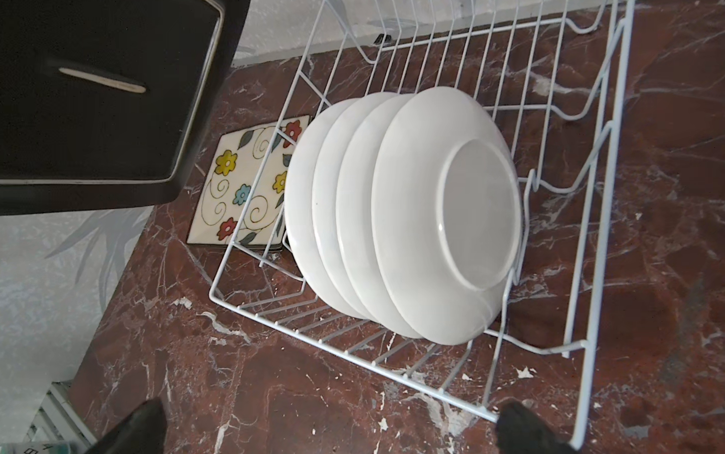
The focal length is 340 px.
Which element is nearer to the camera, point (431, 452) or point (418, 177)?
point (418, 177)

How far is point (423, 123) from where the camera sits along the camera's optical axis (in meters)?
0.254

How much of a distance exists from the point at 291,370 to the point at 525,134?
0.379 m

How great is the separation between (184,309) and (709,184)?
64.3 centimetres

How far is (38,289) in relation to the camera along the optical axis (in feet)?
1.863

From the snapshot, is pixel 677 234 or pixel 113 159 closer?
pixel 113 159

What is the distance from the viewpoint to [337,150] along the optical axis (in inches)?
10.18

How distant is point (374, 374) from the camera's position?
37.2 centimetres

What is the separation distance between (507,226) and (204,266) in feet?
1.518

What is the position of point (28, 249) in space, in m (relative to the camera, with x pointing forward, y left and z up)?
(0.547, 0.608, -0.038)

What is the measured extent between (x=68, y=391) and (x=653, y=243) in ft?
2.916

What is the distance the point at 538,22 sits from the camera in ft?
1.440

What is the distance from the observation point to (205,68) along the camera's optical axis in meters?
0.223

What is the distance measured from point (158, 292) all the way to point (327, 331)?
1.179 ft

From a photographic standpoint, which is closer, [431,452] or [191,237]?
[431,452]

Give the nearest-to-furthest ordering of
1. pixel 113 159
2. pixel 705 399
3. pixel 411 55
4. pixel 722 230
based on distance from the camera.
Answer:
1. pixel 113 159
2. pixel 705 399
3. pixel 722 230
4. pixel 411 55

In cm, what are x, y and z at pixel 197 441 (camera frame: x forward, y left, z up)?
(43.0, 22.3, -26.9)

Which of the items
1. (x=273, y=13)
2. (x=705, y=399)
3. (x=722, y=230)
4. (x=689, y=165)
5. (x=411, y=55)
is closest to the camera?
(x=705, y=399)

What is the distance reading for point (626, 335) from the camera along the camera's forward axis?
30.5 cm

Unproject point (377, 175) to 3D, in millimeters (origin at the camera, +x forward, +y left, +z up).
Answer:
(235, -9, 33)

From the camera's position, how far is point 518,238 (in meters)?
0.313

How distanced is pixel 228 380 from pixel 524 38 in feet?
1.865

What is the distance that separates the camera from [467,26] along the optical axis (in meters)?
0.496
